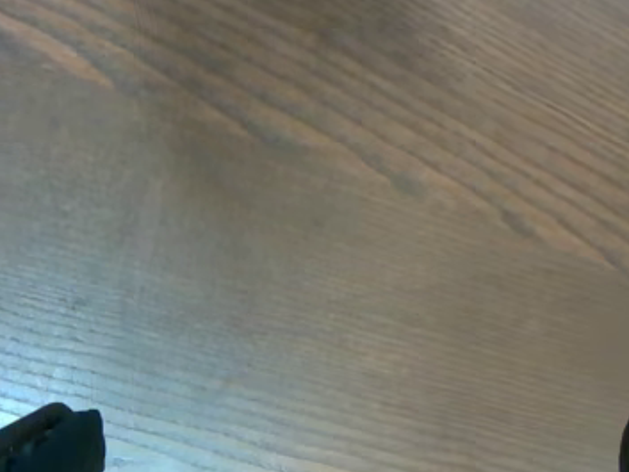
Q1. Check which of pixel (150, 225) and pixel (531, 148) is farther from the camera. Answer in a sentence.
A1. That would be pixel (531, 148).

Q2. What's farther from the viewpoint: pixel (560, 8) or pixel (204, 41)? Answer in a sentence.
A2. Pixel (560, 8) is more distant.

Q3. please estimate depth for pixel (54, 252)
Answer in a sentence.
A3. The camera is 29.8 cm from pixel (54, 252).

Q4. Could you tell me how far apart pixel (16, 276) and pixel (54, 252) really are? Tell me briefly.
A4. Roughly 2.0 cm.

Q5. Pixel (212, 268) — depth? Tell me briefly.
A5. Close to 31.9 cm.

Q6. how far apart pixel (560, 8) and pixel (204, 41)
Tell me briefly.
A6. About 23.9 cm apart.

Q7. How far do you reckon pixel (531, 148) is from pixel (150, 225)? Tell me briefly.
A7. Around 24.4 cm.

